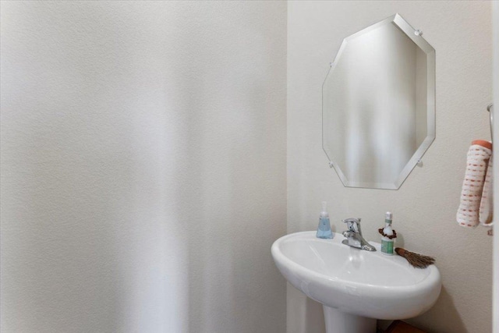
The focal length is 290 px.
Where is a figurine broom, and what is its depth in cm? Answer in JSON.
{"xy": [415, 258], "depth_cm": 113.6}
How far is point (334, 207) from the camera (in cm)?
152.4
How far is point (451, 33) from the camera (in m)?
1.142
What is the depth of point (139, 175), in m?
1.211
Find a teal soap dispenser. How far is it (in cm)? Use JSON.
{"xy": [324, 224], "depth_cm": 146.0}
